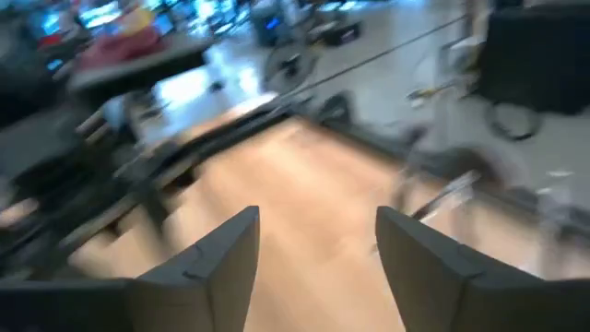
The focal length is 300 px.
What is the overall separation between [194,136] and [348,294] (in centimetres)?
45.9

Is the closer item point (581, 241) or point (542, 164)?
point (581, 241)

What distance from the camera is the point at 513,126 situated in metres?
1.75

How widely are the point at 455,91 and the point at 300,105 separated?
2.08 metres

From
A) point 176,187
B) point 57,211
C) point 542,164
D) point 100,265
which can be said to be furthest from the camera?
point 542,164

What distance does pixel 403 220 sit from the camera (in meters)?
0.09

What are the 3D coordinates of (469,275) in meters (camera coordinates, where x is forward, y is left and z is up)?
(0.061, -0.037, -0.022)

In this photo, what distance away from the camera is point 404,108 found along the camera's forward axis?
2.24 metres

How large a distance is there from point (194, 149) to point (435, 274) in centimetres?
55.4

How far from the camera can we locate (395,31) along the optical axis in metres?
3.85

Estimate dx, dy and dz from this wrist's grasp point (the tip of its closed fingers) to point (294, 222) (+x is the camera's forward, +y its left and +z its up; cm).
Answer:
(27.5, 0.8, -5.2)

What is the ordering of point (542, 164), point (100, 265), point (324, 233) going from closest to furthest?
point (324, 233)
point (100, 265)
point (542, 164)

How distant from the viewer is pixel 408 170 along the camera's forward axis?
415 millimetres

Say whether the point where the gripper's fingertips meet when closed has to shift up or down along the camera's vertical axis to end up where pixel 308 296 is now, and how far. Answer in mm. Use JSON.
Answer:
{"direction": "down", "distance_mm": 110}

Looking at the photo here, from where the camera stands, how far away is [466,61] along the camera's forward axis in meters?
2.41

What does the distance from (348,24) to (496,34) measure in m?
2.62

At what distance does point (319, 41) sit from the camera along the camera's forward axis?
4105mm

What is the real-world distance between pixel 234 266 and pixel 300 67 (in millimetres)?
2825

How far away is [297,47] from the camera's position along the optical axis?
111.75 inches

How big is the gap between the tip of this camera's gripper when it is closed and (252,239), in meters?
0.03

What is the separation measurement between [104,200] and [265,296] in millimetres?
177

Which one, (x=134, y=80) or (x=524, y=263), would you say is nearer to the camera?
(x=524, y=263)

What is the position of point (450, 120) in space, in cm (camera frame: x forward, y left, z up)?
(196.8, -104.7, 31.3)

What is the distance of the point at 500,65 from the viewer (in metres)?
1.86

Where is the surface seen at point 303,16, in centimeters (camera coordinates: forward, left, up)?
(436.3, -16.9, 222.0)

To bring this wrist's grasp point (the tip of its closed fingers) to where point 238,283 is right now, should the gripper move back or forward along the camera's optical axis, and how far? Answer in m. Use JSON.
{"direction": "back", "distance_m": 0.033}

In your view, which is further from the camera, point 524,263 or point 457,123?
point 457,123
